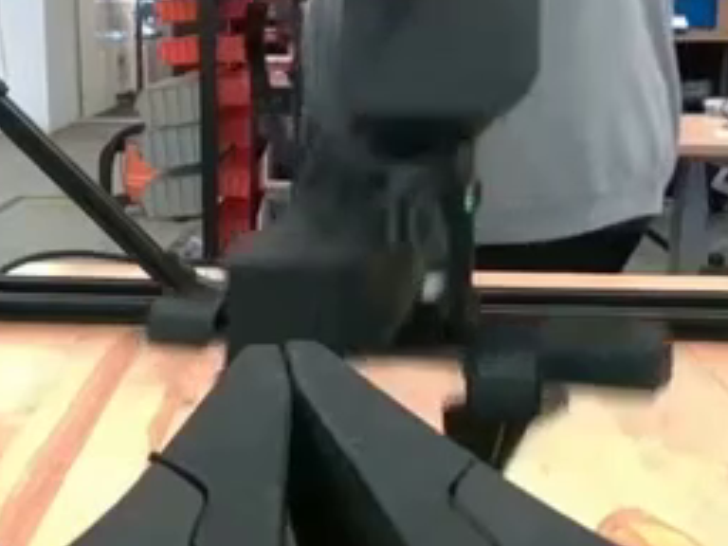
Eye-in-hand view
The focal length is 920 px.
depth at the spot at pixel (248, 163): 2.6 m
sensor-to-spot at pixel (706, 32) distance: 3.5 m
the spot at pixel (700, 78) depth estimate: 3.5 m
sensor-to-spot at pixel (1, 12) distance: 4.5 m
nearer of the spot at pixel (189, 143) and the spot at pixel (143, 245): The spot at pixel (143, 245)
